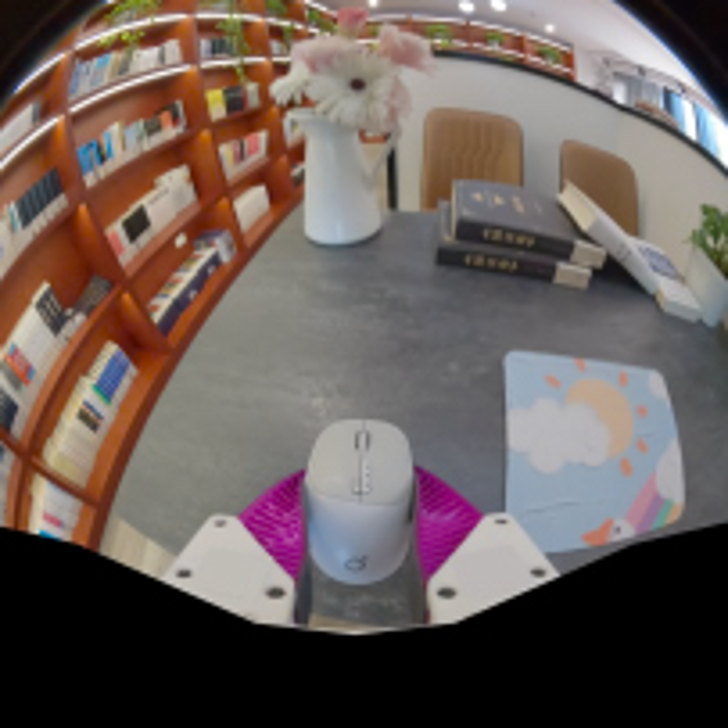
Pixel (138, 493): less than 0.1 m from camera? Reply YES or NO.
NO
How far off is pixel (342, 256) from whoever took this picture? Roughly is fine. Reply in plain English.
Its depth is about 0.44 m.
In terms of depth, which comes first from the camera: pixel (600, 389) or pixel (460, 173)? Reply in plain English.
Pixel (600, 389) sits closer.
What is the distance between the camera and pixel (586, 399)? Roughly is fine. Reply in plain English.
Roughly 0.26 m.
